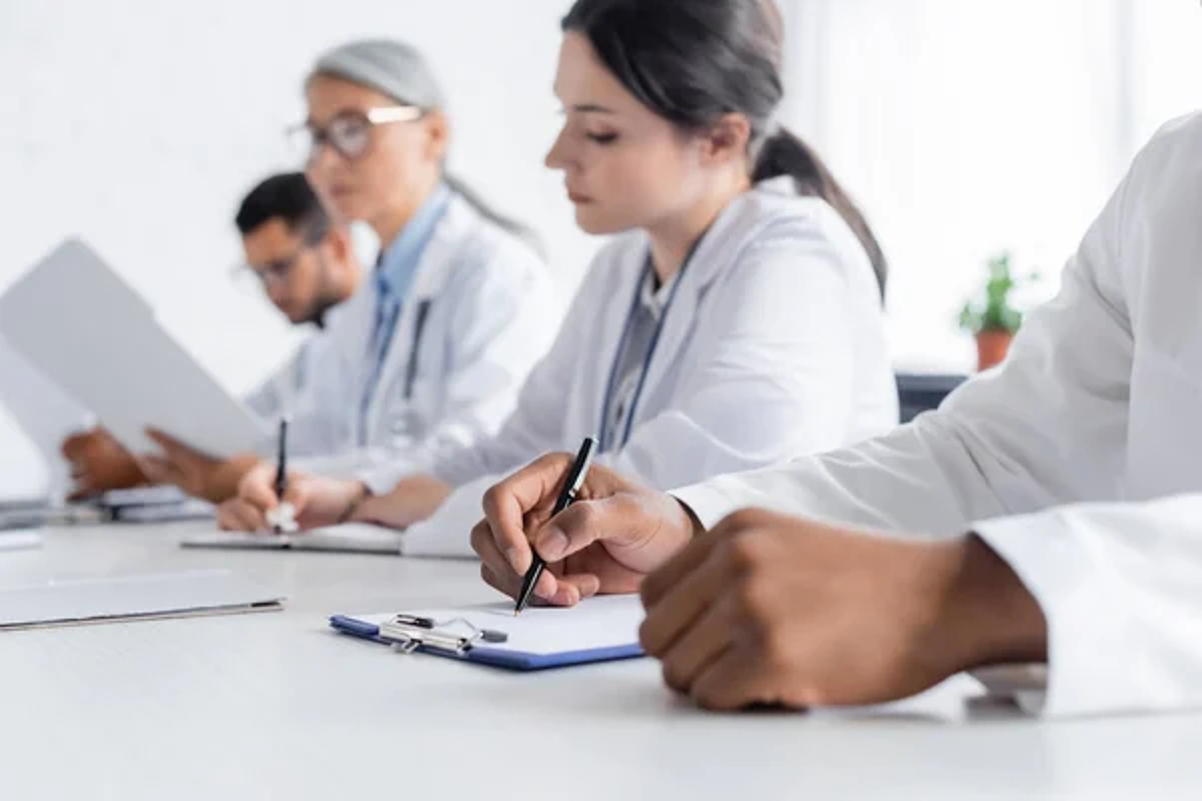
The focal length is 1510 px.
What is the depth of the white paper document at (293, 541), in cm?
181.1
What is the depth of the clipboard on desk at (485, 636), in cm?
95.8
